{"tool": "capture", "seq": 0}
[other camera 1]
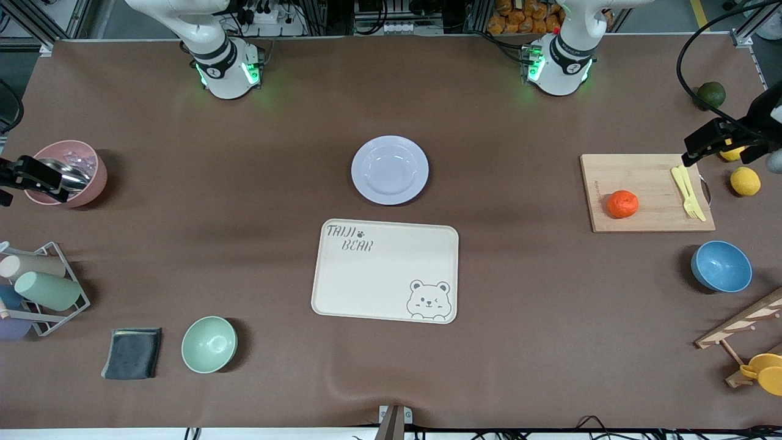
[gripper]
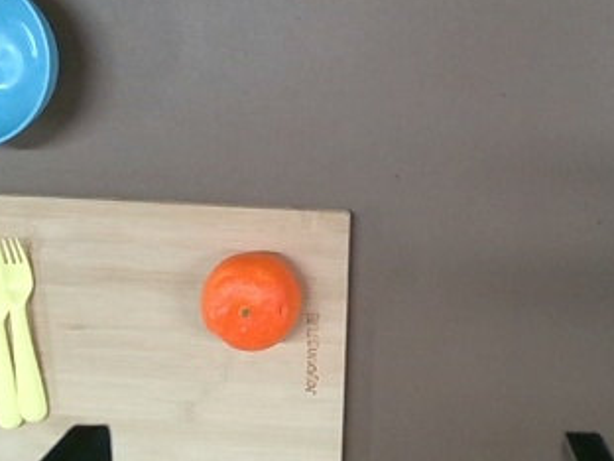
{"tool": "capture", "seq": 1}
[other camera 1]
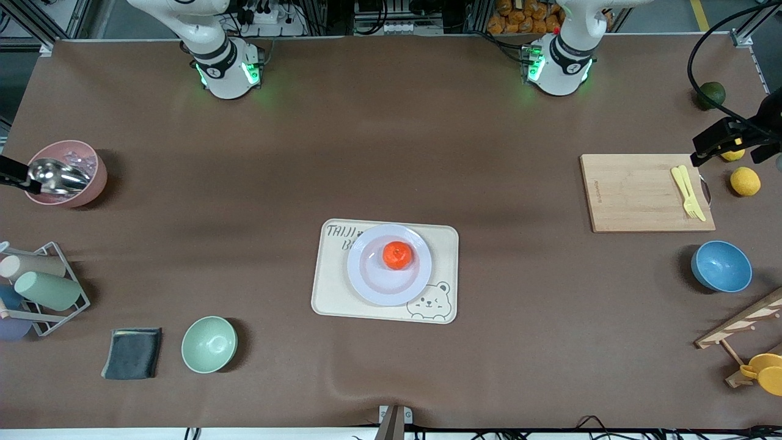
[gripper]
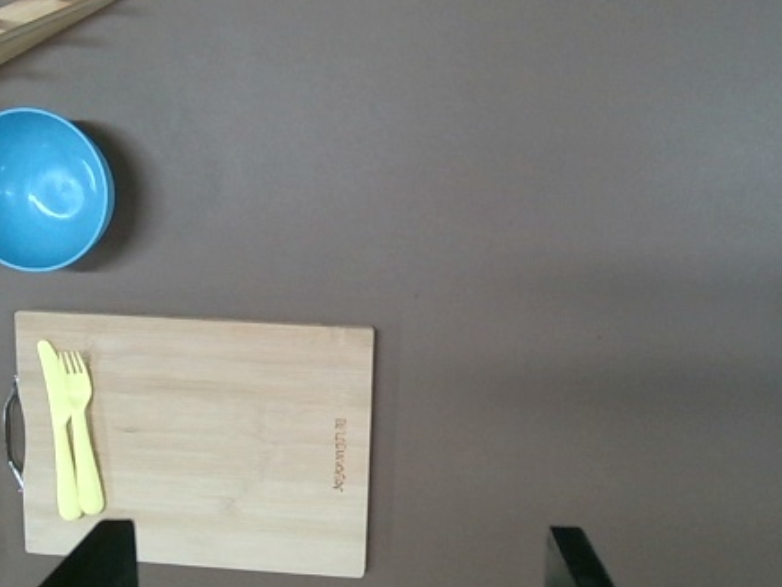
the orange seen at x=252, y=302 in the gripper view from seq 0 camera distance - 56.7 centimetres
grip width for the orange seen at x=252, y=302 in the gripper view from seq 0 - 7.7 centimetres
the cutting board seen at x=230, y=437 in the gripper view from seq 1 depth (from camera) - 64.2 centimetres
